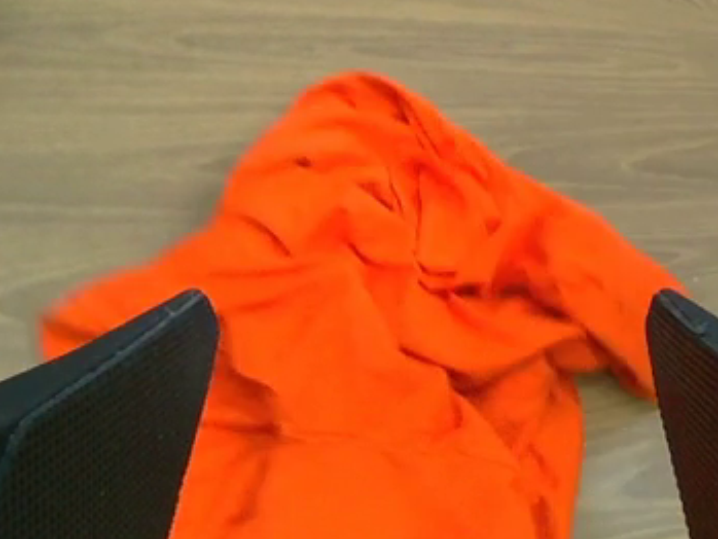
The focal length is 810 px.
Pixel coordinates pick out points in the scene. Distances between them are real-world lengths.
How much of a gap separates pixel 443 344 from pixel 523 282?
5.8 cm

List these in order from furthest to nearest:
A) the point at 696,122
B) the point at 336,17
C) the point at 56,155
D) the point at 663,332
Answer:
the point at 696,122
the point at 336,17
the point at 56,155
the point at 663,332

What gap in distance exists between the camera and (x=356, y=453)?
0.39 meters

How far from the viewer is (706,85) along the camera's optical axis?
2.029ft

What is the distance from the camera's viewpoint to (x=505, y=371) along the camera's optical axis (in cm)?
42.4

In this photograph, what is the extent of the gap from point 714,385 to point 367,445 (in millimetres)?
290

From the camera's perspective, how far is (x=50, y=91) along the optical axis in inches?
18.54

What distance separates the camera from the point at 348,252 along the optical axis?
0.43 meters

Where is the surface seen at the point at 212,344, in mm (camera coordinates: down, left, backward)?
(14, 27, -157)

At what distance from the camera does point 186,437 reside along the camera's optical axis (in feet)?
0.47

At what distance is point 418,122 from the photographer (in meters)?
0.49

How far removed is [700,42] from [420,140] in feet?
1.03

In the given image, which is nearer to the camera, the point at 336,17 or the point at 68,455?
the point at 68,455

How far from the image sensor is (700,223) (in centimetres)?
55.2

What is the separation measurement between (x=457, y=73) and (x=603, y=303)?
0.21 metres

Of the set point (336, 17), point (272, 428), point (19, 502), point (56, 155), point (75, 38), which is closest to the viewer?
point (19, 502)

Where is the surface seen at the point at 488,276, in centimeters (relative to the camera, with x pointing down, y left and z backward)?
(0.4, -7.2, -44.2)

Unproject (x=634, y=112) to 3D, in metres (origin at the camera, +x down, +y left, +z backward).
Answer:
(-0.119, -0.208, -0.583)

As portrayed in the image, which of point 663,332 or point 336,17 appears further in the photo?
point 336,17

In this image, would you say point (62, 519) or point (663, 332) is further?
point (663, 332)

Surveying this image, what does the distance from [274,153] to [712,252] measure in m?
0.32

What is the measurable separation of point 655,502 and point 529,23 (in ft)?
1.17

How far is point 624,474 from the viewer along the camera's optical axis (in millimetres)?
454
